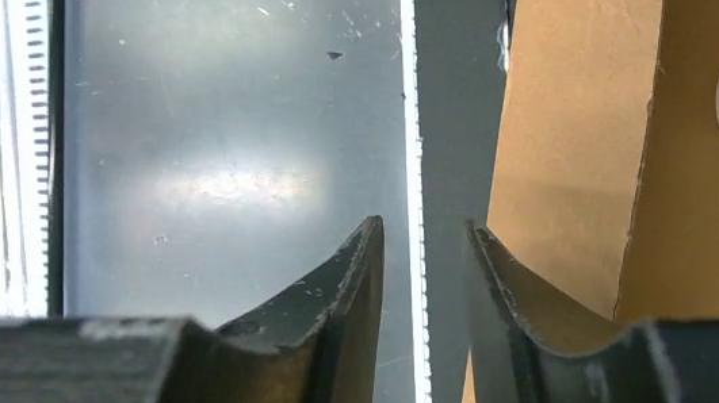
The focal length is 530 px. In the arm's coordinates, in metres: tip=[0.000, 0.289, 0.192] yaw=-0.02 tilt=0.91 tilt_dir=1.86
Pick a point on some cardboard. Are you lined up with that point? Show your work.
Cardboard: pixel (649, 214)
Going straight down, the gripper lands at: (532, 185)
Error right in the image ≈ 0.063 m
Error up in the image ≈ -0.009 m
Image right, in the arm's axes = (cos(yaw), sin(yaw)) = (cos(-0.02), sin(-0.02)) = (1.000, -0.020)
Image up, in the arm's axes = (-sin(yaw), cos(yaw)) = (0.020, 1.000)
Move = error right · image right + error up · image up = 0.063 · (1.000, -0.020) + (-0.009) · (0.020, 1.000) = (0.063, -0.010) m
Target = tip + move = (0.000, 0.289) + (0.063, -0.010) = (0.063, 0.279) m
Distance to move = √(0.063² + (-0.010)²) = 0.064 m
Lined up (within 0.02 m)? 0.064 ≥ 0.02, so no
